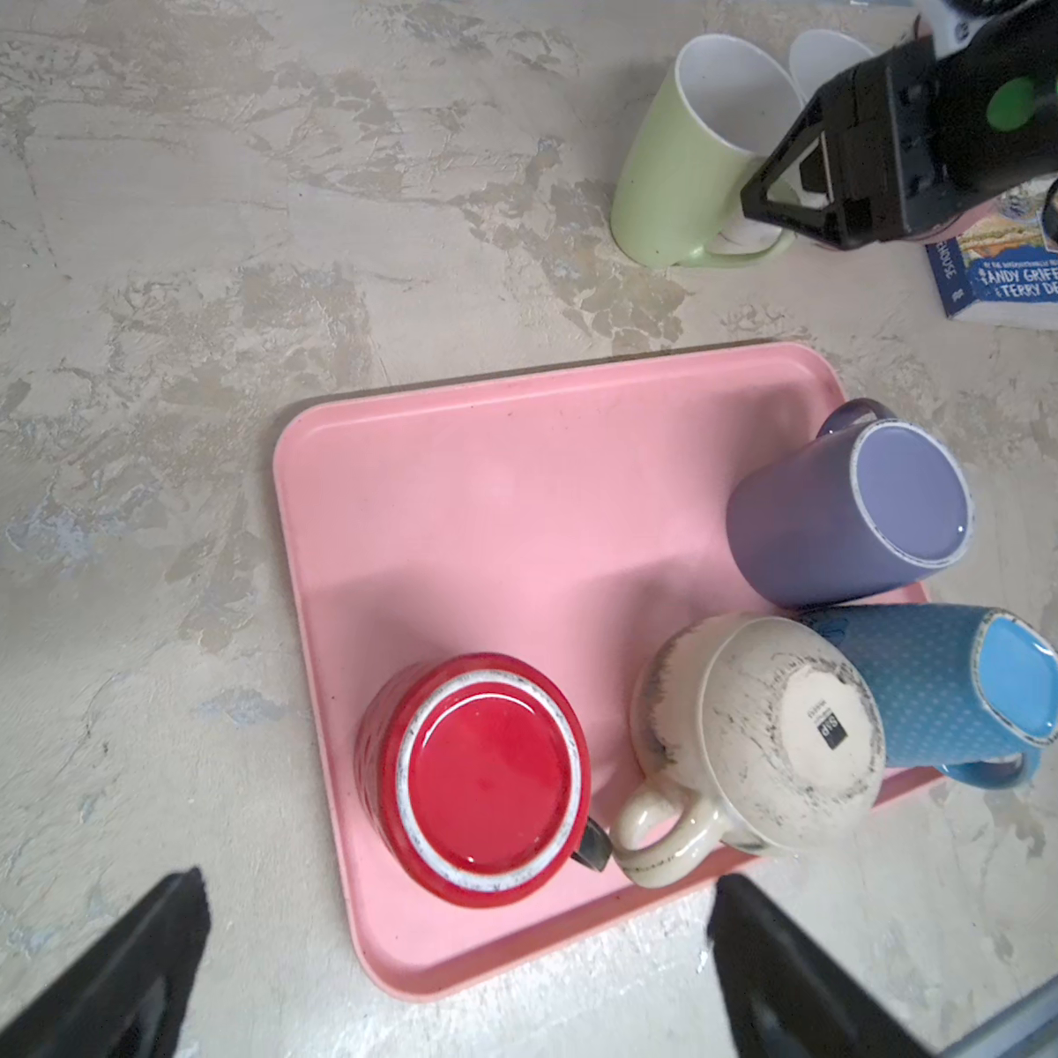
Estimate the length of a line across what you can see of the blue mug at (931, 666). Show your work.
True size ≈ 7.2 cm
Edge pixels: (925, 766), (936, 604)
Size in the image = √((936 - 925)² + (766 - 604)²) = 162 px
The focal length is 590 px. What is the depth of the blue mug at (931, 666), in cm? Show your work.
Depth = focal length × true size / size in the image = 590 × 7.2 / 162 = 26.2 cm
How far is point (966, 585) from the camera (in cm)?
40.1
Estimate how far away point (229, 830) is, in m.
0.269
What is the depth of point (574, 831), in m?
0.218
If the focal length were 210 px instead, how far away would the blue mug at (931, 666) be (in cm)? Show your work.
Depth = focal length × true size / size in the image = 210 × 7.2 / 162 = 9.3 cm
